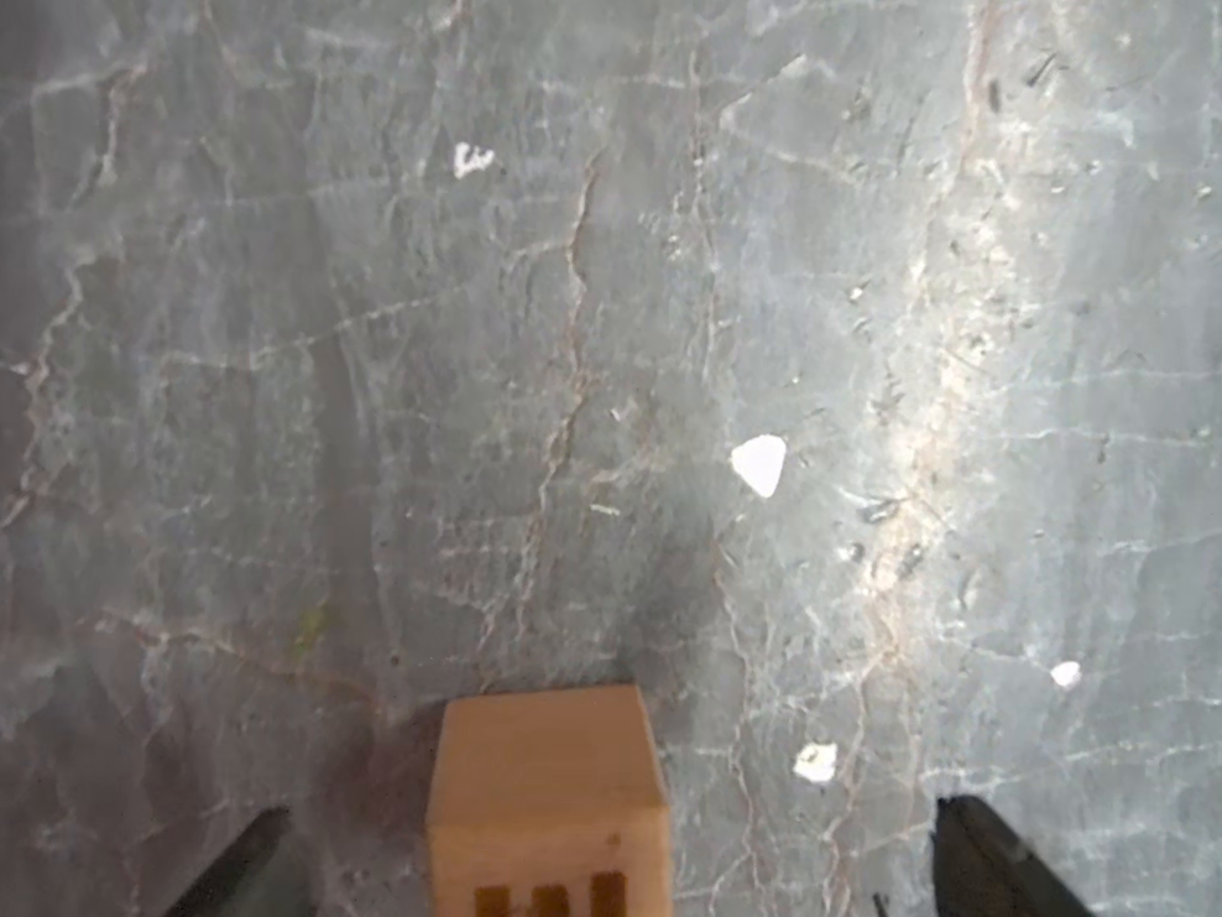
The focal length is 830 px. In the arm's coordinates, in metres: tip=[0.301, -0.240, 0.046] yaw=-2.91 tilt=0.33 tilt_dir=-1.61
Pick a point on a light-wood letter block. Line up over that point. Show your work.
Light-wood letter block: at (544, 818)
Spot straight below the gripper: (618, 808)
Offset right in the image ~ -0.009 m
Offset up in the image ~ -0.001 m
Image right, in the arm's axes = (cos(yaw), sin(yaw)) = (cos(-2.91), sin(-2.91)) = (-0.973, -0.230)
Image up, in the arm's axes = (-sin(yaw), cos(yaw)) = (0.230, -0.973)
Move = offset right * image right + offset up * image up = -0.009 * (-0.973, -0.230) + (-0.001) * (0.230, -0.973) = (0.009, 0.003) m
New position = tip + move = (0.301, -0.240) + (0.009, 0.003) = (0.310, -0.237) m
Length of the move = sqrt(0.009**2 + 0.003**2) = 0.009 m
Lined up before moving (within 0.02 m)? 0.009 < 0.02, so yes
